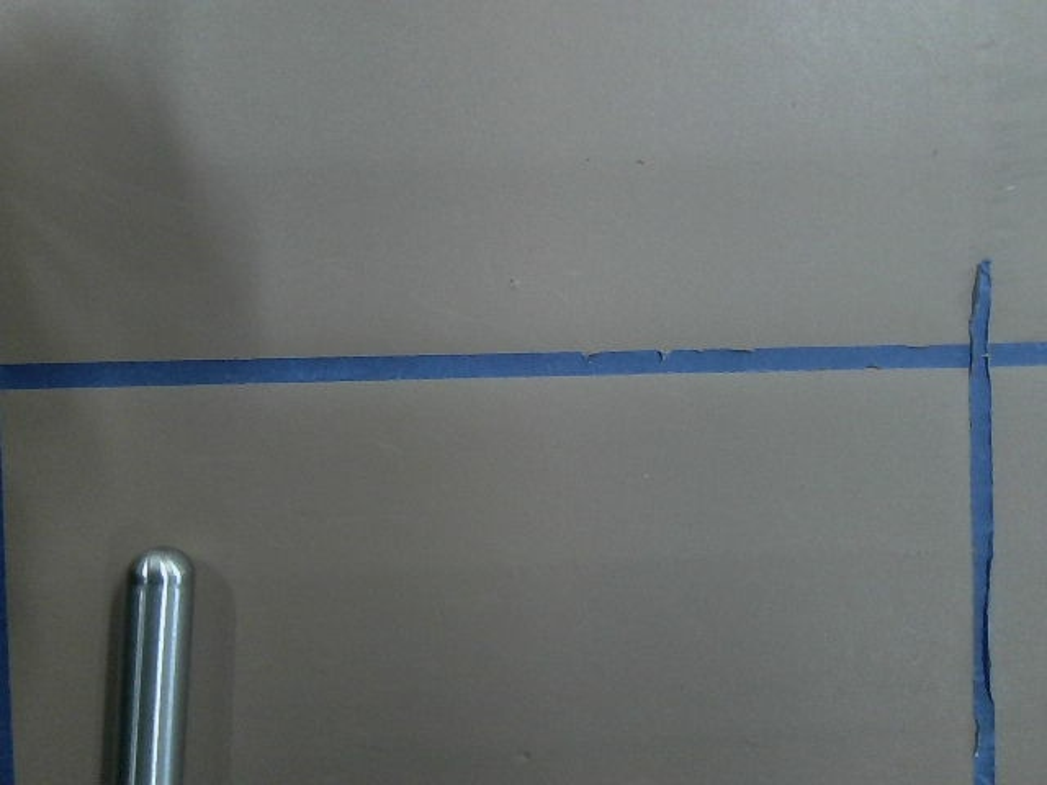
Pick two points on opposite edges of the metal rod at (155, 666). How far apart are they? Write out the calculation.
Physical size ≈ 2.3 cm
Endpoints: (123, 665), (186, 668)
Size in pixels = √((186 - 123)² + (668 - 665)²) = 63 px
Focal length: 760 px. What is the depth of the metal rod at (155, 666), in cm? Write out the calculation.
Depth = focal length · physical size / size in pixels = 760 · 2.3 / 63 = 27.7 cm
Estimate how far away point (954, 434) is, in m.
0.319
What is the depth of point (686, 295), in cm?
31.1
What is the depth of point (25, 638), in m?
0.296
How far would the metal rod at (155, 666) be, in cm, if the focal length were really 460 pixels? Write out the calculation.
Depth = focal length · physical size / size in pixels = 460 · 2.3 / 63 = 16.8 cm
